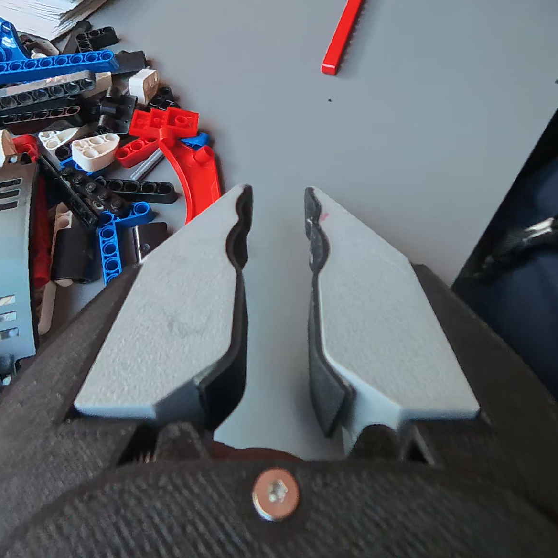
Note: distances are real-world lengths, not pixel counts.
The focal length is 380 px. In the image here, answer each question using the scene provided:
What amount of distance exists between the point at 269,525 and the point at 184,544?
0.010m

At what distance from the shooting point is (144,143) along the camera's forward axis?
0.187m

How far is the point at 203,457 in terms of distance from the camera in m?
0.062

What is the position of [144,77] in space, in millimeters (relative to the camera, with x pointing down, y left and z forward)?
(-110, 73, 192)

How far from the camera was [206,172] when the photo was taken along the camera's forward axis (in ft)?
0.608

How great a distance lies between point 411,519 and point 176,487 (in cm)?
3.0

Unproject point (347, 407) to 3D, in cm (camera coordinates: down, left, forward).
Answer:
(2.2, -1.2, 7.5)

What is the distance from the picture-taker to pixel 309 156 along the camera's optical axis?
194 millimetres

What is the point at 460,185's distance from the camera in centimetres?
18.8

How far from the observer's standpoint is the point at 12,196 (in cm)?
15.8

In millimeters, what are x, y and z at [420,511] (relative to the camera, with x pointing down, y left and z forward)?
(28, -18, 53)

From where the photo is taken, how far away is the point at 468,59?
220 mm

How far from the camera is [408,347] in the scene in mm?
77

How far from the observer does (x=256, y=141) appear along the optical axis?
197 mm

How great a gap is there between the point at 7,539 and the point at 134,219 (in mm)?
139

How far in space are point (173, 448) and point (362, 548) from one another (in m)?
0.029
